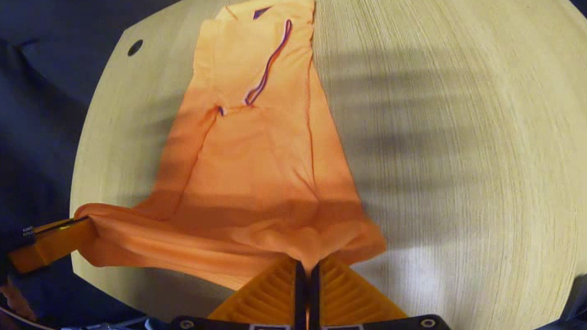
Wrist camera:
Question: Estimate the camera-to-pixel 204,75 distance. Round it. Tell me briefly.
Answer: From the viewpoint of this photo, pixel 204,75 is 36 cm away.

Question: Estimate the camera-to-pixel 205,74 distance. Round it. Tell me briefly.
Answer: From the viewpoint of this photo, pixel 205,74 is 36 cm away.

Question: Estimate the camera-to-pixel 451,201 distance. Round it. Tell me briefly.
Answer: From the viewpoint of this photo, pixel 451,201 is 21 cm away.

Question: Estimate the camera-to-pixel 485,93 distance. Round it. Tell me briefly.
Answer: From the viewpoint of this photo, pixel 485,93 is 22 cm away.

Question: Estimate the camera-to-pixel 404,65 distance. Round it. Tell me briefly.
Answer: From the viewpoint of this photo, pixel 404,65 is 26 cm away.

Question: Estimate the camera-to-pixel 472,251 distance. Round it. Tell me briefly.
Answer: From the viewpoint of this photo, pixel 472,251 is 19 cm away.

